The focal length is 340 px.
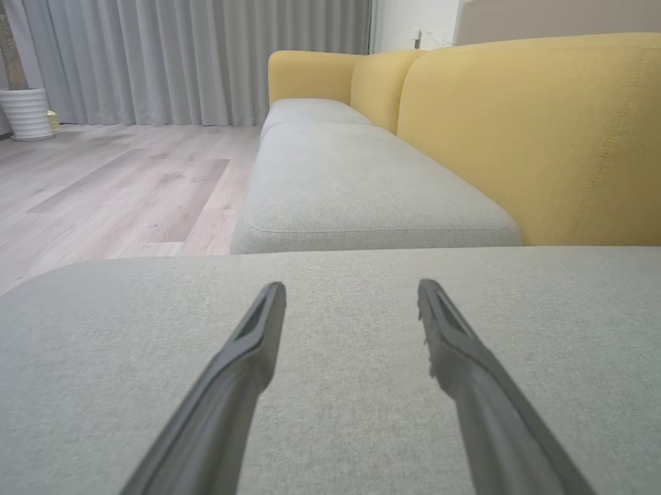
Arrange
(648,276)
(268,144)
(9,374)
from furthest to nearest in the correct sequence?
(268,144) > (648,276) > (9,374)

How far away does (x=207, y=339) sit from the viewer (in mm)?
278

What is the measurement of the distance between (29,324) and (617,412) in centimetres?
48.4

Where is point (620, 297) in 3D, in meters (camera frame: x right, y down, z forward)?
(0.308, 0.053, 0.331)

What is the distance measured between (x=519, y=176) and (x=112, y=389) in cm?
77.9

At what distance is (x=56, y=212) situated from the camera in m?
1.440

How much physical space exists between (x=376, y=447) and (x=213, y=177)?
1.939m

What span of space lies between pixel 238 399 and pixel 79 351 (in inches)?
10.77

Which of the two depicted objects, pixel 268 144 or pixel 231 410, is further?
pixel 268 144

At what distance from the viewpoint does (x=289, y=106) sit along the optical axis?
2087 millimetres

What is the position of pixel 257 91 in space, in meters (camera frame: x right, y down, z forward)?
(-0.720, -1.565, 3.452)

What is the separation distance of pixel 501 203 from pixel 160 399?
77.6 centimetres

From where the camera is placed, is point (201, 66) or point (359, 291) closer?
point (359, 291)

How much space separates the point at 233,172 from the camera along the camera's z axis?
2029 mm

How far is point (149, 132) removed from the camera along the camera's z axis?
3.078m

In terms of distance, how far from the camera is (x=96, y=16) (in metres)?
3.018

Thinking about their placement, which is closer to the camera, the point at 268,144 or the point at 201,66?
the point at 268,144

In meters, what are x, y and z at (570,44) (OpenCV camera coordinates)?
(0.466, -0.398, 0.626)

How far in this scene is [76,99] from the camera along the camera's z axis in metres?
3.278

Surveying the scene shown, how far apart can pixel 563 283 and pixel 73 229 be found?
155.7 centimetres

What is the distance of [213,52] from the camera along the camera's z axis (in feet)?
10.655

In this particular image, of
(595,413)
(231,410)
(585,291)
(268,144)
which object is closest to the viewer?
(231,410)

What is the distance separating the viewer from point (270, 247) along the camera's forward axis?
1.874 feet
